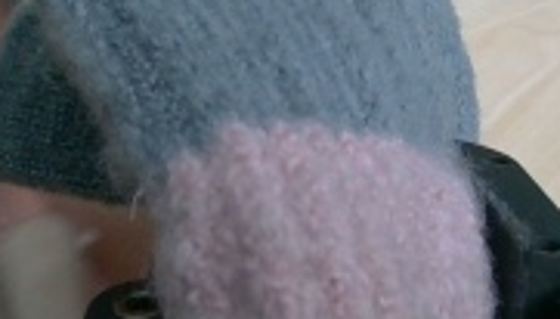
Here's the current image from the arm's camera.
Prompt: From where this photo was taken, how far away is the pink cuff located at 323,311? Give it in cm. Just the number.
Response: 6.6

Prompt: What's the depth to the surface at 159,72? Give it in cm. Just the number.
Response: 7.7

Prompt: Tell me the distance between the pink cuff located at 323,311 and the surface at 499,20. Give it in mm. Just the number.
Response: 313

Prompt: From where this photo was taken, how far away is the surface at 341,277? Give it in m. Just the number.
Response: 0.068

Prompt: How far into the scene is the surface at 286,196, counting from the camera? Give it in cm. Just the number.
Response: 7.2

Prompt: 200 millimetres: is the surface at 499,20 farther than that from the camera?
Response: yes

